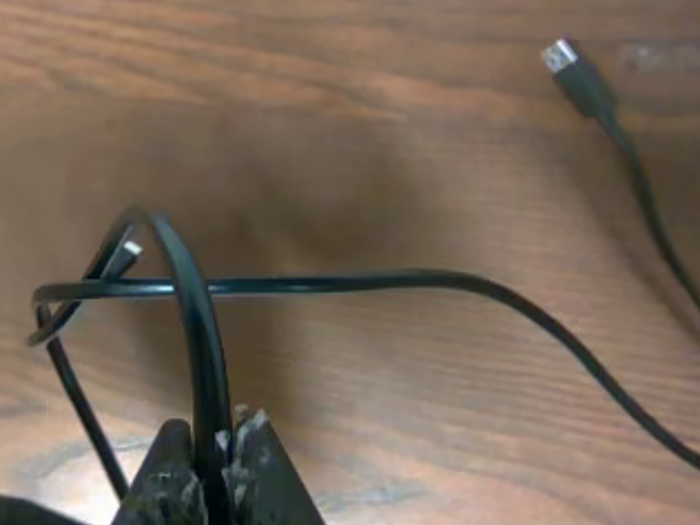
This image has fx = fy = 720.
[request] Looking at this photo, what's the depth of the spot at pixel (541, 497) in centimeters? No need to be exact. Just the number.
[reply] 35
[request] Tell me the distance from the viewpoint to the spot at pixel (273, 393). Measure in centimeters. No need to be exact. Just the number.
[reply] 36
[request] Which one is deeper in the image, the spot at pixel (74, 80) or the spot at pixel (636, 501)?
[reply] spot at pixel (74, 80)
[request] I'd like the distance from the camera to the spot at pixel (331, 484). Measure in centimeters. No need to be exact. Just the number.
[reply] 35
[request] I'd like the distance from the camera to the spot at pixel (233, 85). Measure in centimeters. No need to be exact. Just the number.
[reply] 39
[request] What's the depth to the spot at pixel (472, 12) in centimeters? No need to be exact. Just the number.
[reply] 39
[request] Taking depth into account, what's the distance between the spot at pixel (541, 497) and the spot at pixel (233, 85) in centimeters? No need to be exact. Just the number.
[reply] 25
